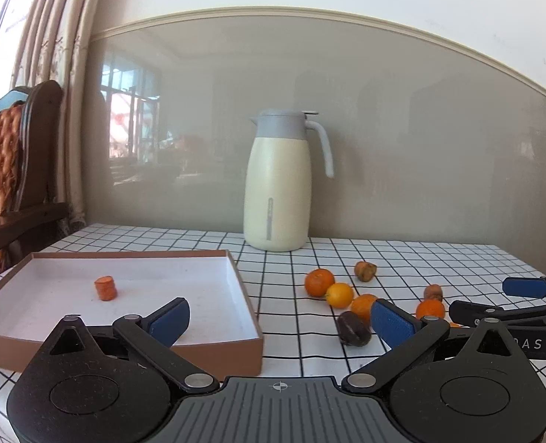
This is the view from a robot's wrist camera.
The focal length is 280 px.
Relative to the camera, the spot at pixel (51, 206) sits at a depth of 528 mm.
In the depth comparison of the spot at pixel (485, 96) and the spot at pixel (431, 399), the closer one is the spot at pixel (431, 399).
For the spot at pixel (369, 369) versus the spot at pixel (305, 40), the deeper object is the spot at pixel (305, 40).
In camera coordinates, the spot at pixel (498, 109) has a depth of 561 mm.
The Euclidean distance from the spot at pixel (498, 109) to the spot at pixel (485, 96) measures 60 mm.
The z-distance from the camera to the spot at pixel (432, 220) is 648 mm.
